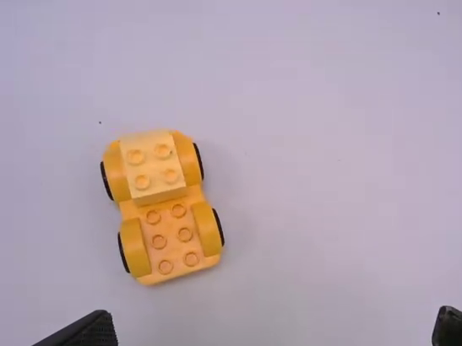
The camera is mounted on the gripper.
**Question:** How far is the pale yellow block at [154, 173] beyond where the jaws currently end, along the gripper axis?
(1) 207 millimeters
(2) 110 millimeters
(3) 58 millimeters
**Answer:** (2) 110 millimeters

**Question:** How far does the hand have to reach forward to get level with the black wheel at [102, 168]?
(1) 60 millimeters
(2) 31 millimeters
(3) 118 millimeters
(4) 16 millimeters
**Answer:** (3) 118 millimeters

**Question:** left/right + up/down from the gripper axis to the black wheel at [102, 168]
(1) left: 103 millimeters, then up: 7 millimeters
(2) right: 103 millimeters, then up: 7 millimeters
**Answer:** (1) left: 103 millimeters, then up: 7 millimeters

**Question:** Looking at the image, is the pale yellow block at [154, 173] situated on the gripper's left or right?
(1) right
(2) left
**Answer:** (2) left

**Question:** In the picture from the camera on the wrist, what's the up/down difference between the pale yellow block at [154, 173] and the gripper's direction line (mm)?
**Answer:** up: 6 millimeters

